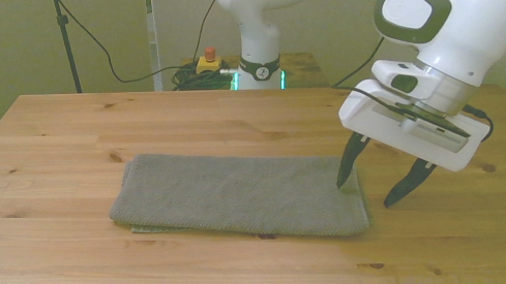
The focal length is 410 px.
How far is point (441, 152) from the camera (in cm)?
58.8
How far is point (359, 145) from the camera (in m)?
0.608
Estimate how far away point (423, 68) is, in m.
0.546
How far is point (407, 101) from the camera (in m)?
0.557
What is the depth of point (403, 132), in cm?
58.5
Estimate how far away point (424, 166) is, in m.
0.607
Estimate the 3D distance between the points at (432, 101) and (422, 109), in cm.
2.3
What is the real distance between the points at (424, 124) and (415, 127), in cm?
1.3
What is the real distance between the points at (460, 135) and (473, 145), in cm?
2.2
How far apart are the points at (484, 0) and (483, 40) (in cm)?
4.8
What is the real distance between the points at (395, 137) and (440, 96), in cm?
8.5
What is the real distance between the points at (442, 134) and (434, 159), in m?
0.039
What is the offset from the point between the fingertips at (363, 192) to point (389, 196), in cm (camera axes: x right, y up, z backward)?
4.1, -0.6, 0.1
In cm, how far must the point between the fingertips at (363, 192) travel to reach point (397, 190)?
5.0
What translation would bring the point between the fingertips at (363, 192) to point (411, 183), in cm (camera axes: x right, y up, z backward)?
6.1, 1.9, 2.8
